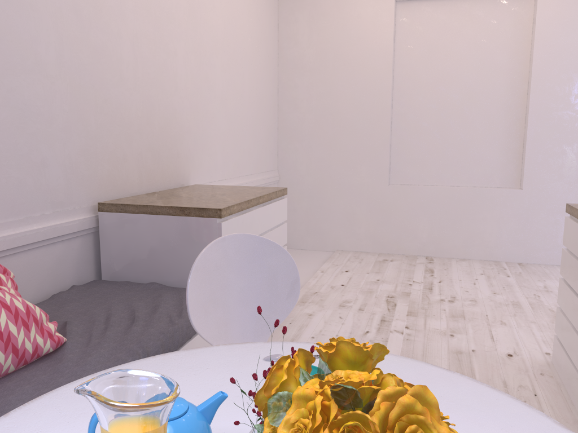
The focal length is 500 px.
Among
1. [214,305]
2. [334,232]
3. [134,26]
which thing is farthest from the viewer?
[334,232]

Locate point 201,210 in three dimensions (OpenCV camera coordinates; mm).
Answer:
(-400, -27, 2281)

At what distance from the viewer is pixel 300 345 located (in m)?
1.29

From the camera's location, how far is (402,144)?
503cm

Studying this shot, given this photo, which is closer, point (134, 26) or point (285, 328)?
point (285, 328)

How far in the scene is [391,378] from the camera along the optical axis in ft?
1.59

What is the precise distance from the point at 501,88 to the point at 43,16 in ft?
13.1

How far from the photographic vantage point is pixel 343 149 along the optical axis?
16.6 feet

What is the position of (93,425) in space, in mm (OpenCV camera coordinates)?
(-274, 294, 703)

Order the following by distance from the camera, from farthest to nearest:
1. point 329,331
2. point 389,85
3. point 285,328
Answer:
point 389,85
point 329,331
point 285,328

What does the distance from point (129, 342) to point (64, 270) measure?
83cm

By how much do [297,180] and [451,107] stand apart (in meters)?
1.67

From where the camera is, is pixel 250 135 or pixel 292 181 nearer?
pixel 250 135

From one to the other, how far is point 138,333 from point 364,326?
1.73m

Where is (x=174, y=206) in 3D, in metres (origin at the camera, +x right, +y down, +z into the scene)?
(-0.53, -0.05, 2.33)

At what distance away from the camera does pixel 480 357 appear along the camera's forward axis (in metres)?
2.68

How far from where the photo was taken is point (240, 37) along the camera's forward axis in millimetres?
4154

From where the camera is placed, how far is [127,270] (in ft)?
8.01

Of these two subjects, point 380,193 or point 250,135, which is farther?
point 380,193

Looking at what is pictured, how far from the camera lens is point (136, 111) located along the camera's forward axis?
109 inches

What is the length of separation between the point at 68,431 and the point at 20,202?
1395mm

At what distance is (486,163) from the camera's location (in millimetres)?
4830

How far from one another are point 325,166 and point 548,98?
2.13m
